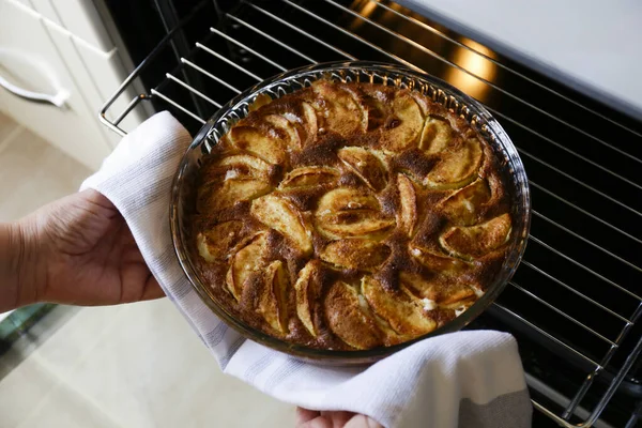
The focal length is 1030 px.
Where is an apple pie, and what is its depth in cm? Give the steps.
Location: (348, 217)
Opposite edges: (194, 224), (508, 208)
Size in pixels = √((508 - 194)² + (224 - 208)²) = 314 px
True size ≈ 24.2 cm
Depth = focal length · true size / size in pixels = 1030 · 24.2 / 314 = 79.4 cm
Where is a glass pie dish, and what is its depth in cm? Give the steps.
Location: (372, 77)
Opposite edges: (170, 209), (523, 170)
Size in pixels = √((523 - 170)² + (209 - 170)²) = 355 px
True size ≈ 28.5 cm
Depth = focal length · true size / size in pixels = 1030 · 28.5 / 355 = 82.7 cm
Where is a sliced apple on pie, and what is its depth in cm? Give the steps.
Location: (350, 214)
Opposite edges: (316, 211), (394, 220)
Size in pixels = √((394 - 316)² + (220 - 211)²) = 79 px
True size ≈ 6.0 cm
Depth = focal length · true size / size in pixels = 1030 · 6.0 / 79 = 78.2 cm
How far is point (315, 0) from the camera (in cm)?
91.9
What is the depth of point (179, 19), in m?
0.892
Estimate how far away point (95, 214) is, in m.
0.853
